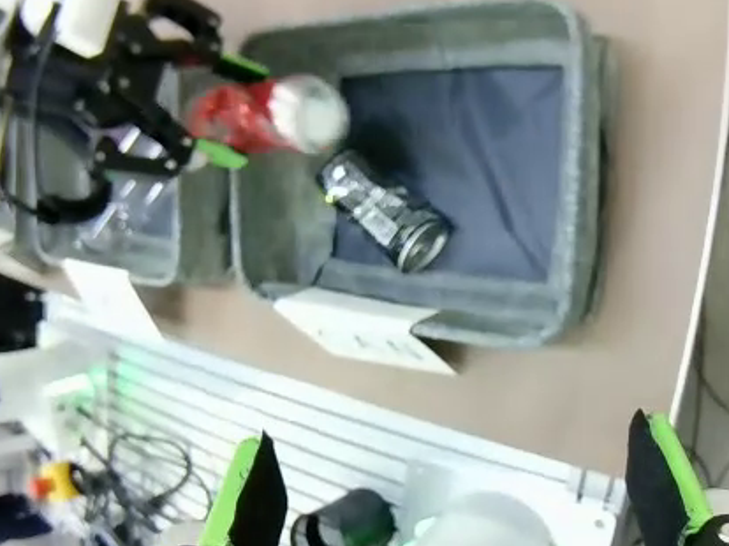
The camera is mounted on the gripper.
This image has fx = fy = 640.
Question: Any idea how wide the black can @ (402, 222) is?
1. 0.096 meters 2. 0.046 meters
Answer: 2

